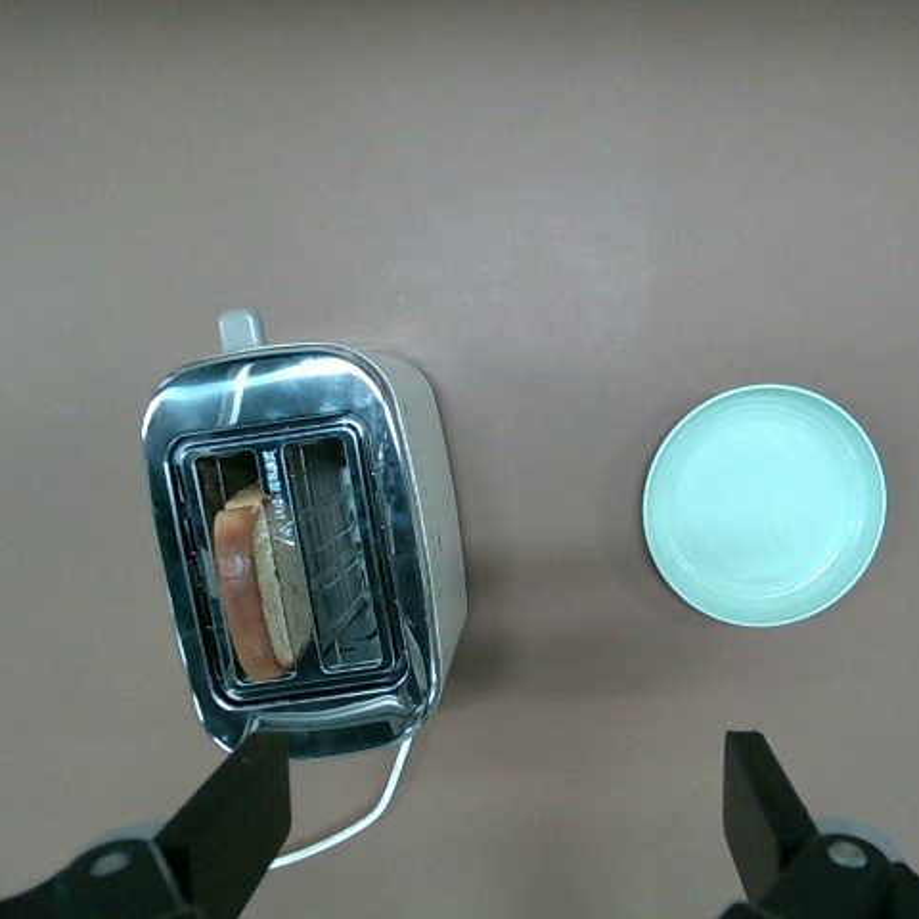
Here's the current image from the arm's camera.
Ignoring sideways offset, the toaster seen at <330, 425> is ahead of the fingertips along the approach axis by 266 millimeters.
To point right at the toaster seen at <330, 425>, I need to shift 119 millimeters to the left and 63 millimeters up.
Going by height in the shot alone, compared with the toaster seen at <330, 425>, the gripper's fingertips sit lower.
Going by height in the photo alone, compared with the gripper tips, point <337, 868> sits lower.
